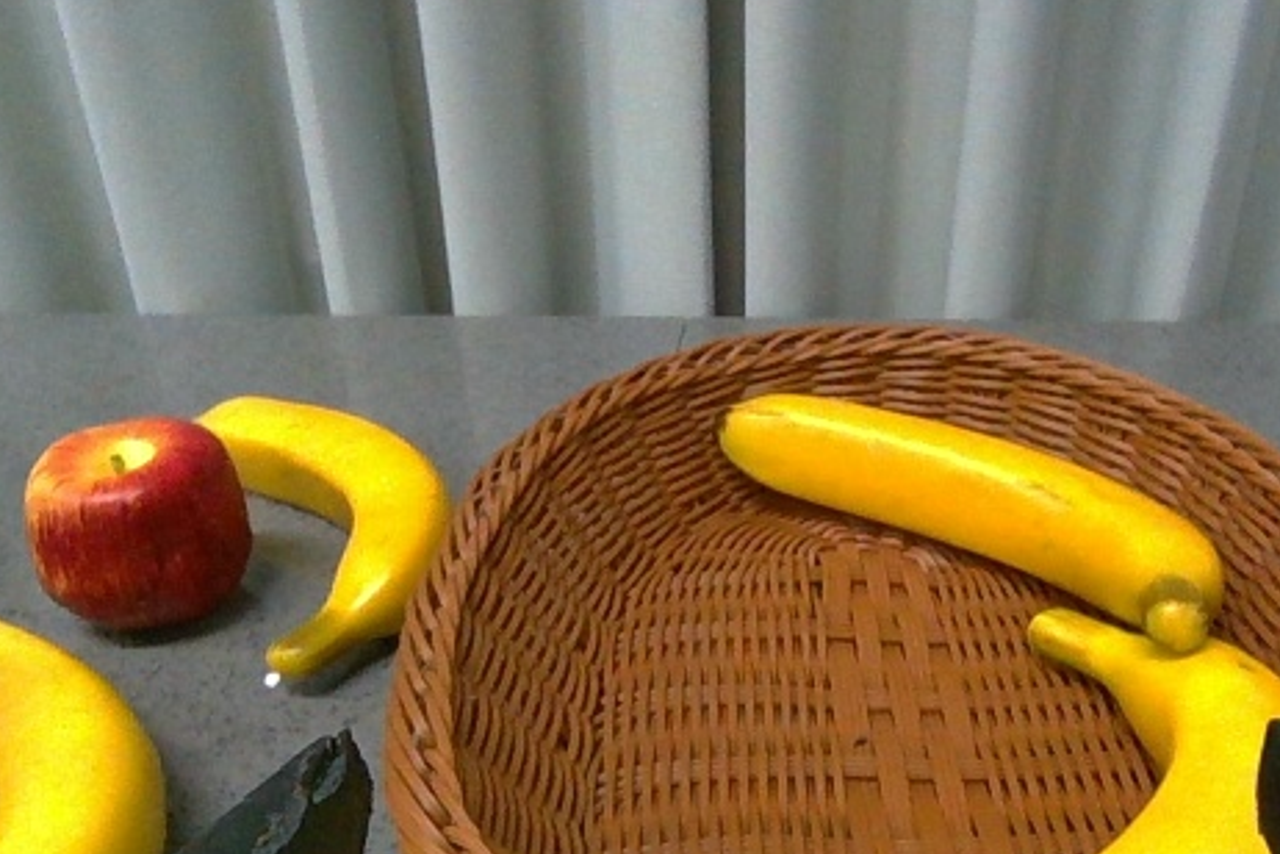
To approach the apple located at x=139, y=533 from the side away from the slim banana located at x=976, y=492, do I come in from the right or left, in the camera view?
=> left
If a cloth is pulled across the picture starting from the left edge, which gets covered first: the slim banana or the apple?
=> the apple
